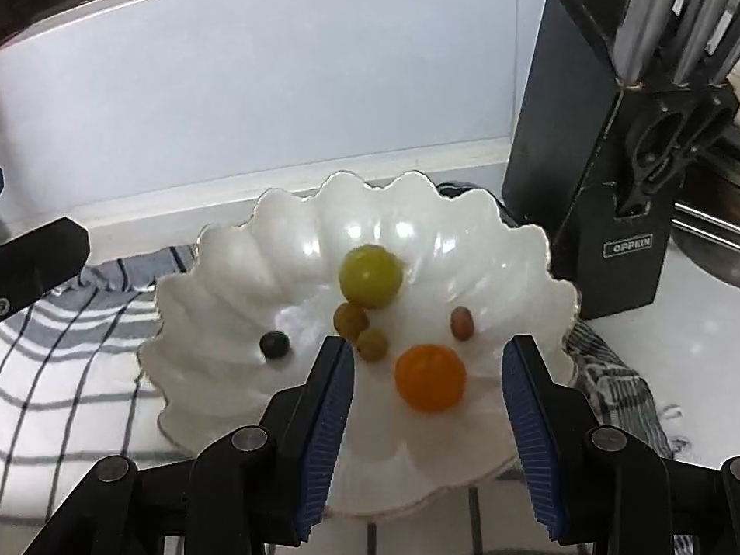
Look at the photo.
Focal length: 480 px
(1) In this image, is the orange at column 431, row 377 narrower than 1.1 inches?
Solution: No.
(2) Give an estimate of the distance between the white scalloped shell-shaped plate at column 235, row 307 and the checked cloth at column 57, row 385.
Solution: Best guess: 19.0 centimeters.
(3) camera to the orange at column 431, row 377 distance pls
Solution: 27.9 centimeters.
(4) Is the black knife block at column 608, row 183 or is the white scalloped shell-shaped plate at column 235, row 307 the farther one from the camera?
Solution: The white scalloped shell-shaped plate lies farther out.
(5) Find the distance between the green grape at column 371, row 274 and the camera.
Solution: Its depth is about 34.8 centimeters.
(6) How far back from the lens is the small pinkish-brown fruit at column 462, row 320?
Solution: About 33.6 centimeters from the camera.
